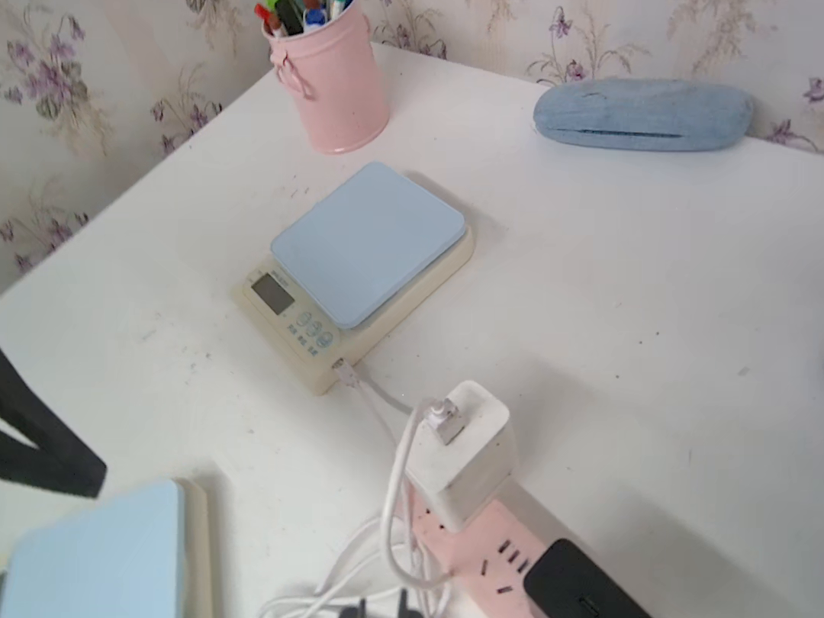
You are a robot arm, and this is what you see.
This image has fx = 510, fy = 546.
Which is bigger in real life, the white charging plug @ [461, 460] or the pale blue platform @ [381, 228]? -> the pale blue platform
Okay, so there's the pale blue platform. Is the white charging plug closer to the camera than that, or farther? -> closer
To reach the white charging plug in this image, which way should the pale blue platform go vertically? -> down
